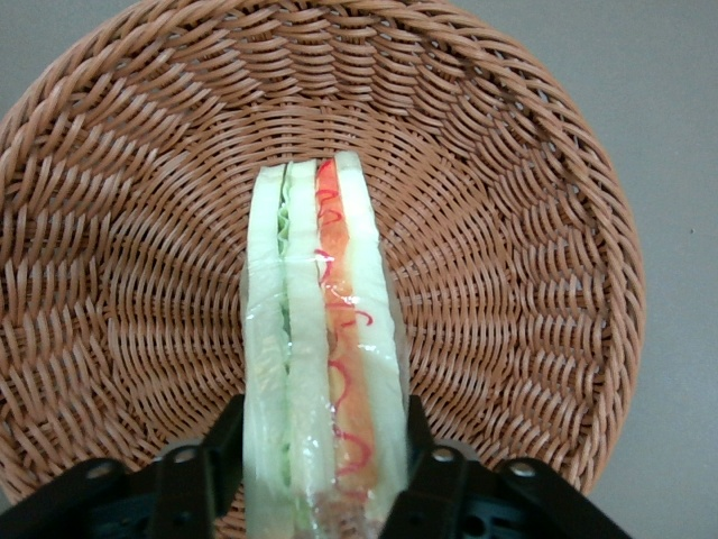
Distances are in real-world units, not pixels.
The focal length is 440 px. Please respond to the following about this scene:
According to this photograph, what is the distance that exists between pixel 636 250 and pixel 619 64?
11.8 centimetres

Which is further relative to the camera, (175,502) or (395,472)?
(395,472)

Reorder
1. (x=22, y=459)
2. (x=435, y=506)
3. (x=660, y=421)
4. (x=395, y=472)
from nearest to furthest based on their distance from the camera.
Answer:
(x=435, y=506) < (x=395, y=472) < (x=22, y=459) < (x=660, y=421)

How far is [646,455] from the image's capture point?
0.26 metres

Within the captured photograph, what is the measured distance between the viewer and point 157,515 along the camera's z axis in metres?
0.09

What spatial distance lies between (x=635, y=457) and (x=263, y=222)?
0.848 feet

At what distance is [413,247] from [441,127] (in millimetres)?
61

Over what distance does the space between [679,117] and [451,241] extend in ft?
0.49

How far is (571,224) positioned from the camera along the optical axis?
19.5cm

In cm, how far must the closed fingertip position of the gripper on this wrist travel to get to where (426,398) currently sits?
8.6

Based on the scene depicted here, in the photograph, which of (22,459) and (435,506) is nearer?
(435,506)

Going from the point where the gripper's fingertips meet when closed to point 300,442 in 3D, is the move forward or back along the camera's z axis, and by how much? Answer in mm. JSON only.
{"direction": "back", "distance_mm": 33}

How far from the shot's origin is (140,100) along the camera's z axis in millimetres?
190

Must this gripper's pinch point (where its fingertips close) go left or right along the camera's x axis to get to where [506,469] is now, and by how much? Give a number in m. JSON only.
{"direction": "right", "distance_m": 0.048}

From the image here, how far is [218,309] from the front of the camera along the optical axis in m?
0.23

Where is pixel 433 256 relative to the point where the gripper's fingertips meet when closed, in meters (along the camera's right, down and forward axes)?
(0.049, -0.062, 0.063)

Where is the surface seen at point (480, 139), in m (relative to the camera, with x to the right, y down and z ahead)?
(0.057, -0.065, 0.208)

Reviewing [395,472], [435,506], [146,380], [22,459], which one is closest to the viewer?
[435,506]

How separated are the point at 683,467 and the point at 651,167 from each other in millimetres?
181

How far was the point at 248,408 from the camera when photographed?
13.8 centimetres

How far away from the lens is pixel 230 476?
0.432 ft

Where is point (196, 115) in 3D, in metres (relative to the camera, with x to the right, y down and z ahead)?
(-0.080, -0.077, 0.209)

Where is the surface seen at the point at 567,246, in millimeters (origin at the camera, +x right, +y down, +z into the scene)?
(95, -13, 201)

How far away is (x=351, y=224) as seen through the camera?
6.42 inches

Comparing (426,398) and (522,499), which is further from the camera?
(426,398)

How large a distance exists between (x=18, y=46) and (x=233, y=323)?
17.6 cm

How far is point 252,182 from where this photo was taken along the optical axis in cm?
22.0
